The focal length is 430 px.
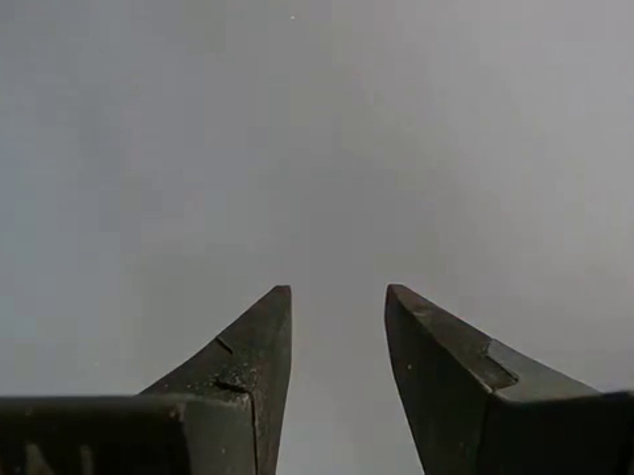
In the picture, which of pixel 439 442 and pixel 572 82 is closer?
pixel 439 442

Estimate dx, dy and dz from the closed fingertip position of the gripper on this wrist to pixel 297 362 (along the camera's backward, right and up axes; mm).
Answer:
(-77, -18, -35)

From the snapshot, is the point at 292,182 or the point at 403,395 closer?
the point at 403,395

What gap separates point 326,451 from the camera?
0.186m

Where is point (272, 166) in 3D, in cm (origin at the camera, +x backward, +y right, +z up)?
(-18.6, -1.9, 3.1)

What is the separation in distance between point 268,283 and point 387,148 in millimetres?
79

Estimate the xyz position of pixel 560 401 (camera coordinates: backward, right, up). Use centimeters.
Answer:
(-5.0, 2.8, -1.9)

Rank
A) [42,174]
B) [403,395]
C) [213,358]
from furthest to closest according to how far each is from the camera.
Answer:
[42,174], [403,395], [213,358]

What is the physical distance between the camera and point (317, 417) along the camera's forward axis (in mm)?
186

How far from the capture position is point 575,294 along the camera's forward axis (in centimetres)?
19.5

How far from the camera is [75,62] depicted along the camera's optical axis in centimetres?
18.1

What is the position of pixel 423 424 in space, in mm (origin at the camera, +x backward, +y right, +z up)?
(-84, 21, -37)

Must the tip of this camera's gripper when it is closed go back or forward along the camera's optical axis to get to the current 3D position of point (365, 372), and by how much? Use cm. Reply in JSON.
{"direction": "forward", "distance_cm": 7.9}

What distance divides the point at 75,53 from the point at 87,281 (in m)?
0.098

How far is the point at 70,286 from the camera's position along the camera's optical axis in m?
0.179

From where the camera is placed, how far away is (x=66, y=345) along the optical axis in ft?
0.586

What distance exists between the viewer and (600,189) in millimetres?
197

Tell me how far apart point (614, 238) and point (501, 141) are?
0.069 meters

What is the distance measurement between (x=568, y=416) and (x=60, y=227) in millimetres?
192

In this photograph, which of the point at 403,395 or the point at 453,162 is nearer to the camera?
the point at 403,395

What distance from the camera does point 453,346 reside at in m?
0.074

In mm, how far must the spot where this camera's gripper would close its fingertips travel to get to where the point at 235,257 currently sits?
88

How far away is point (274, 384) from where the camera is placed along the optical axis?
7.3cm

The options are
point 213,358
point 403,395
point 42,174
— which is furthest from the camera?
point 42,174

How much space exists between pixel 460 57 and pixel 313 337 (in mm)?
141

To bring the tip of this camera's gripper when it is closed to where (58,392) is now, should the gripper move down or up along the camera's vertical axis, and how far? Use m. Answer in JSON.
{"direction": "down", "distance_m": 0.047}

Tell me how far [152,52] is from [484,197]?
159mm
